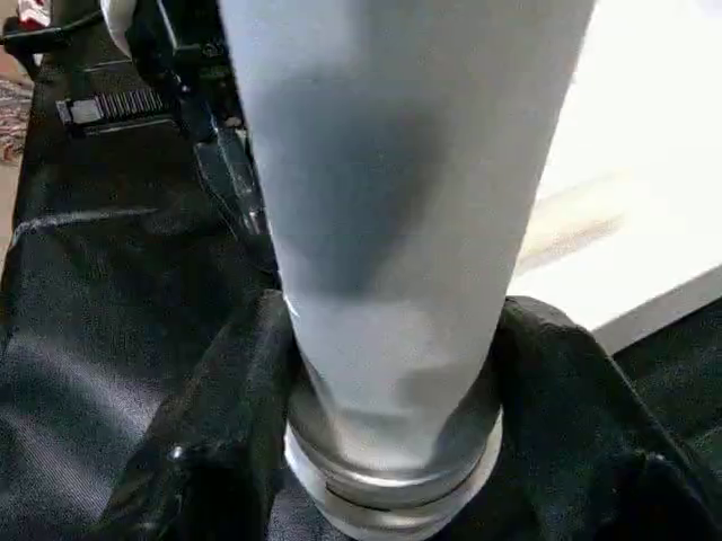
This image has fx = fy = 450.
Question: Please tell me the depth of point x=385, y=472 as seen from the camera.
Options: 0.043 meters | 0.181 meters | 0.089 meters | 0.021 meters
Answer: 0.089 meters

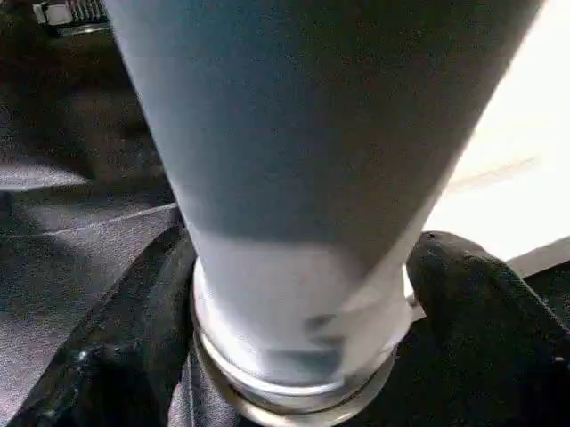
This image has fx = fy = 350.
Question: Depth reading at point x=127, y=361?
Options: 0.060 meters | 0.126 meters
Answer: 0.060 meters

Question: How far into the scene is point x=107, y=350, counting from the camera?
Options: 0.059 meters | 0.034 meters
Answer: 0.059 meters

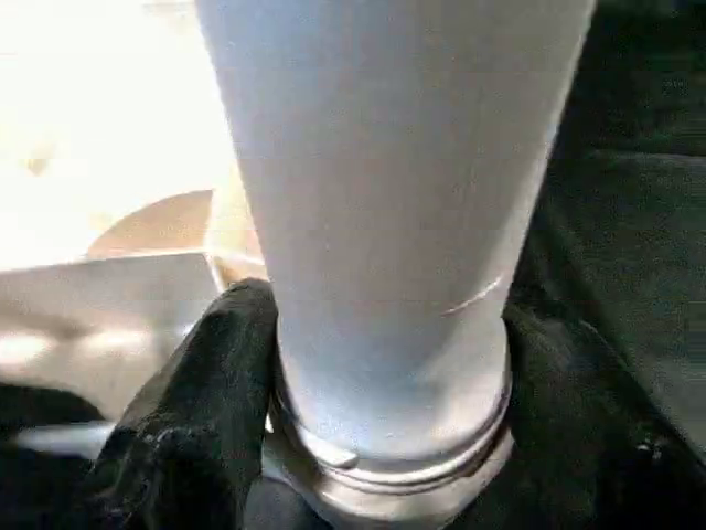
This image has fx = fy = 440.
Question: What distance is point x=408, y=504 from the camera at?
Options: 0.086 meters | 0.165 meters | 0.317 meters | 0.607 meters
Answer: 0.086 meters

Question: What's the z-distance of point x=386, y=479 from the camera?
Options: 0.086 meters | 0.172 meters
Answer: 0.086 meters

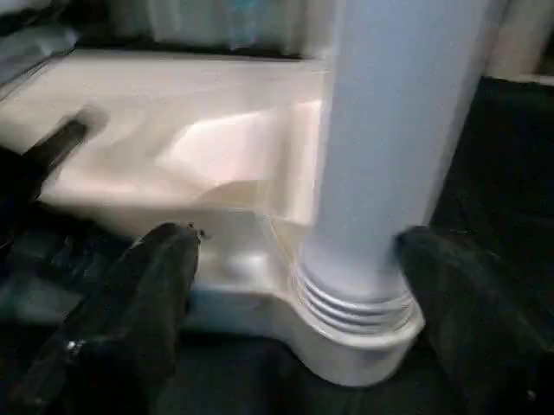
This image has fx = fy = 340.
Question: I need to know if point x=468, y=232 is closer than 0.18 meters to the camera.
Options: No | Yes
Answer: No

